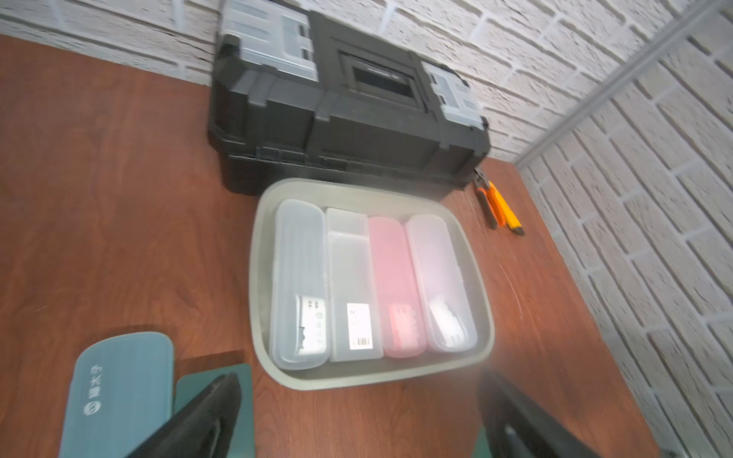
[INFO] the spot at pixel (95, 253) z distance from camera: 11.5 inches
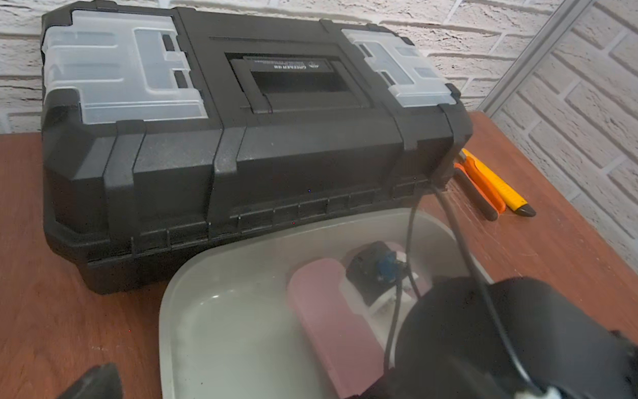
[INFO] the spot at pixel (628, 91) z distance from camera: 25.7 inches
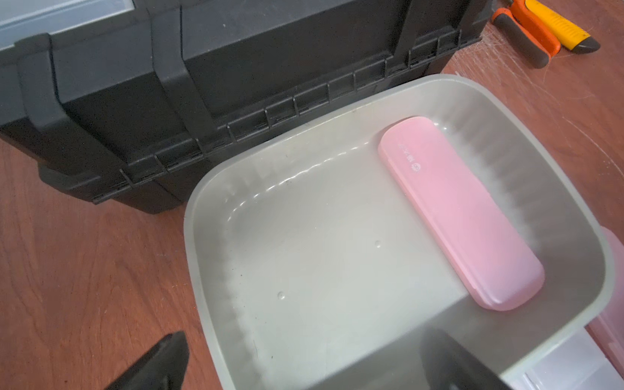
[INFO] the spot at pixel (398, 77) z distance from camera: 10.2 inches
